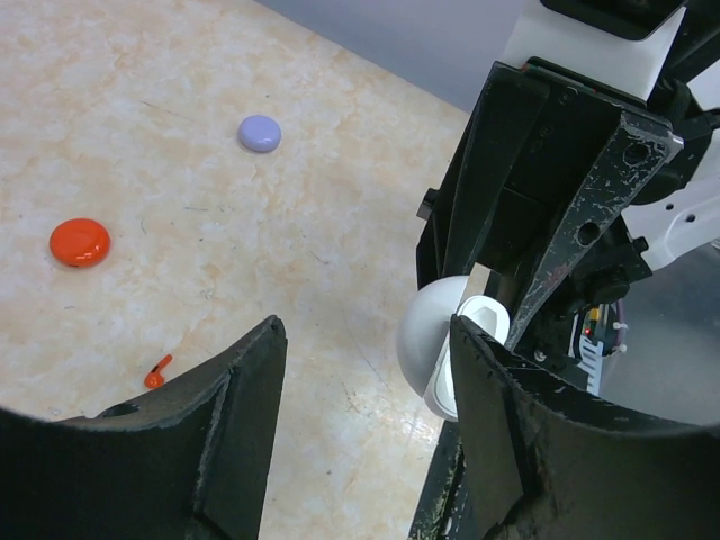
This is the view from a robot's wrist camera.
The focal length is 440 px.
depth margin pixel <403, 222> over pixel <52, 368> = 175 millimeters
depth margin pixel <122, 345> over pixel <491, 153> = 218 millimeters
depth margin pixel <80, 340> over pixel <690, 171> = 101 millimeters
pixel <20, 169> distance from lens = 439 millimeters
